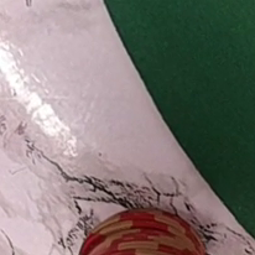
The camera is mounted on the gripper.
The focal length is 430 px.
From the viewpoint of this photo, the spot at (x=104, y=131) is 12.7cm away.
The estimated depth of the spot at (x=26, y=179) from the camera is 13.4cm.
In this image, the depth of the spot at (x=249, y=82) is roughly 11.7cm.
